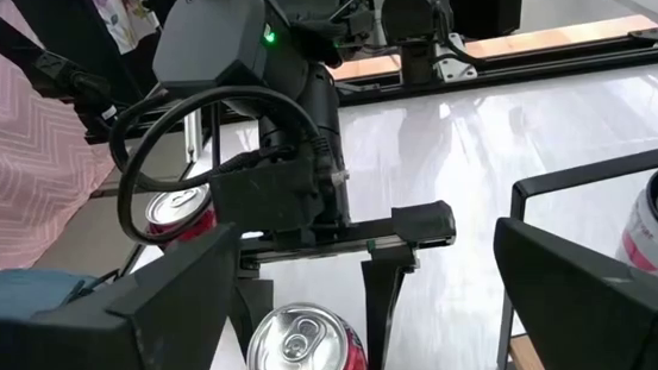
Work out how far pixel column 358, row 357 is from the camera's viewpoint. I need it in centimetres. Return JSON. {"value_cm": 21.1}
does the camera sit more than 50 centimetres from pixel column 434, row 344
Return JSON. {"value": false}
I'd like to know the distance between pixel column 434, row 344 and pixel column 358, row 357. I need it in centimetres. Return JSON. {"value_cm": 12.9}
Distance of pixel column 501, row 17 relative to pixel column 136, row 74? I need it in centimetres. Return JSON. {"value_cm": 262.7}
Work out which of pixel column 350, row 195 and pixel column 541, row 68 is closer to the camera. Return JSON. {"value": "pixel column 350, row 195"}
